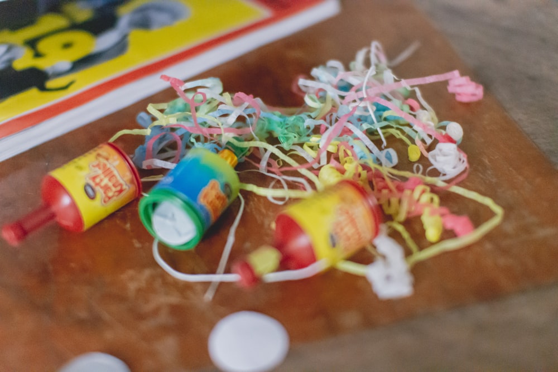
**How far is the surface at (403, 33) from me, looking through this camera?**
About 35.4 centimeters

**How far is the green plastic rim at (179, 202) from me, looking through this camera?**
About 23.5 centimeters

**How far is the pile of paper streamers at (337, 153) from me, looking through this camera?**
About 28.1 centimeters

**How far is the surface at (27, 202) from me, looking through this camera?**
About 27.1 centimeters

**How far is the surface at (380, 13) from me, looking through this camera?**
About 37.0 centimeters

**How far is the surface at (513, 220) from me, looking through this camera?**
About 25.2 centimeters

